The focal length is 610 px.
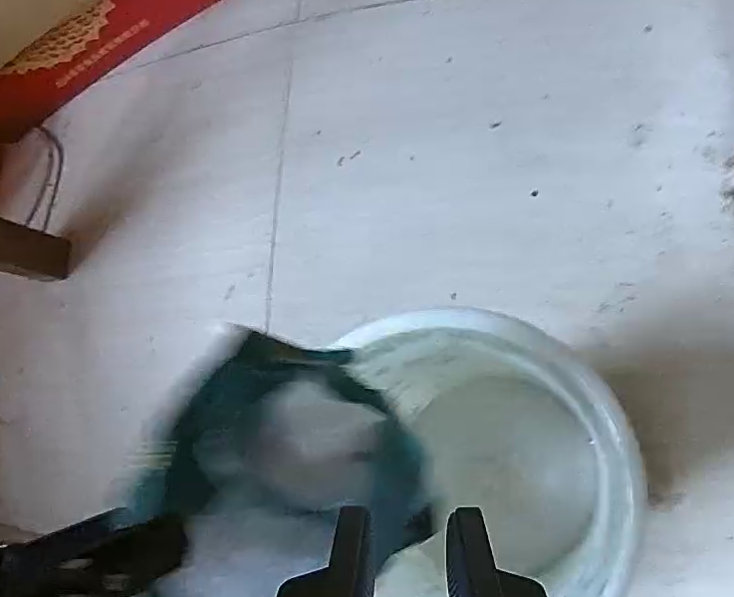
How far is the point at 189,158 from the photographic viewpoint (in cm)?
56.6

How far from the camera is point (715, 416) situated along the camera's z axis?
0.372 meters

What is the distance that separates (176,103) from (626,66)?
1.408ft

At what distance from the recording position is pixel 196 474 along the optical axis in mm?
147

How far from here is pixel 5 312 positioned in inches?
24.52

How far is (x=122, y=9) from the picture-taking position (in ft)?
1.808

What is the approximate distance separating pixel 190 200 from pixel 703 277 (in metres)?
0.444

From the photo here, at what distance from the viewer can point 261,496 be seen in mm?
149

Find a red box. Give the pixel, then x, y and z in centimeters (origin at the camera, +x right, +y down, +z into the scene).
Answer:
(101,8), at (-27.3, -30.5, 53.6)

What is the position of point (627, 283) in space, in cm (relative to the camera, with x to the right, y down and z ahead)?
(18.7, -1.4, 41.2)

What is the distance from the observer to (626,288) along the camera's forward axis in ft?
1.349

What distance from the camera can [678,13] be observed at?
17.14 inches

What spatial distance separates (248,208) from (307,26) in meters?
0.193

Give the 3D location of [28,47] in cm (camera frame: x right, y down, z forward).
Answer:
(-35.9, -27.6, 53.9)

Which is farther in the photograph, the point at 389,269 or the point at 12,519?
the point at 12,519

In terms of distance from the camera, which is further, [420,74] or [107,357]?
[107,357]

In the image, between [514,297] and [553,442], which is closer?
[553,442]

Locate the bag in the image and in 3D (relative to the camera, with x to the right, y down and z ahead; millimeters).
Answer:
(280,437), at (-22, 35, 152)

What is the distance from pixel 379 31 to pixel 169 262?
0.286 m
